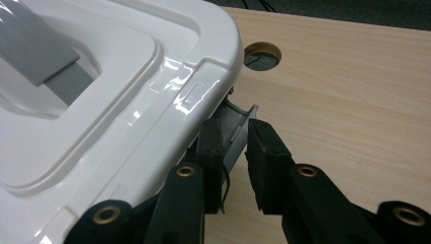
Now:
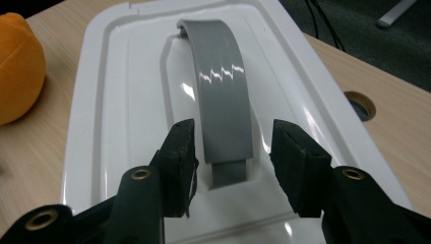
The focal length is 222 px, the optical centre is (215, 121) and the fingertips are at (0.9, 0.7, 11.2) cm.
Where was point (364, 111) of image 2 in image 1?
[275, 58]
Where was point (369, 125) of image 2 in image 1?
[277, 69]
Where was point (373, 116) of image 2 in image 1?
[280, 60]
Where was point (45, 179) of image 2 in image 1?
out of view
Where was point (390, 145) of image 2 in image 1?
[302, 82]
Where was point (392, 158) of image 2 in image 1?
[306, 93]
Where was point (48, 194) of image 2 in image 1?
out of view
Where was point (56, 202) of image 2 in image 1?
out of view
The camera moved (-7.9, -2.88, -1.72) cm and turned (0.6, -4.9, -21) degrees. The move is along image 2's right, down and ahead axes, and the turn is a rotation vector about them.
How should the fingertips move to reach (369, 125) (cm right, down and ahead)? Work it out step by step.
In image 1: (277, 69)
Lens distortion: small
With the camera's turn undone = (277, 69) rotated by (-0.6, 4.9, 21) degrees = (312, 100)
Parallax in x = 312 - 369 = -57 px
Pixels from centre = 312 - 215 = 97 px
Depth = (focal length * move right - pixels from centre * move ahead) / parallax = (222 * (-7.9) - 97 * (-1.72)) / (-57) = (-1753.8 - (-166.84)) / (-57) = -1586.96 / (-57) = 27.8 cm
Right of the camera ≈ 19.6 cm
Down from the camera ≈ 0.5 cm
Offset = (right, down, depth) - fingertips = (19.6, 0.5, 27.8) - (0.9, 0.7, 11.2) = (18.7, -0.2, 16.6) cm
Would the fingertips close on that exact spot? no
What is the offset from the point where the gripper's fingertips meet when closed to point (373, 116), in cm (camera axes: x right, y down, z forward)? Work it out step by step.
In image 1: (280, 60)
Lens distortion: small
With the camera's turn undone = (280, 60) rotated by (-0.6, 4.9, 21) degrees = (319, 92)
Parallax in x = 319 - 373 = -54 px
Pixels from centre = 319 - 215 = 104 px
Depth = (focal length * move right - pixels from centre * move ahead) / parallax = (222 * (-7.9) - 104 * (-1.72)) / (-54) = (-1753.8 - (-178.88)) / (-54) = -1574.92 / (-54) = 29.2 cm
Right of the camera ≈ 21.1 cm
Down from the camera ≈ -0.7 cm
Offset = (right, down, depth) - fingertips = (21.1, -0.7, 29.2) - (0.9, 0.7, 11.2) = (20.2, -1.4, 18.0) cm
Would the fingertips close on that exact spot? no
